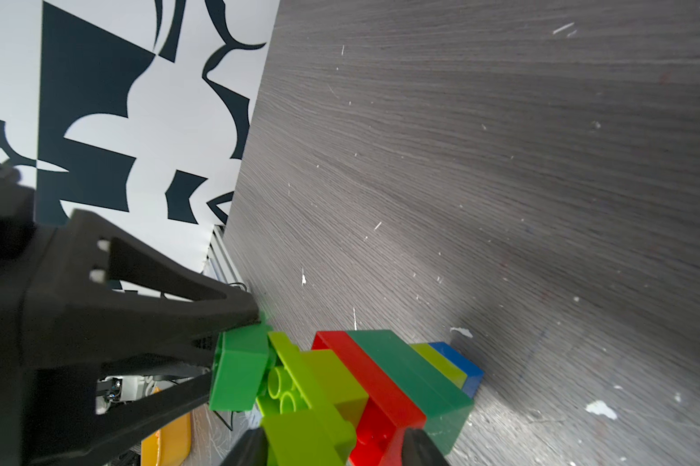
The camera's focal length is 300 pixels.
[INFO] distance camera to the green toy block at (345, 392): 5 inches
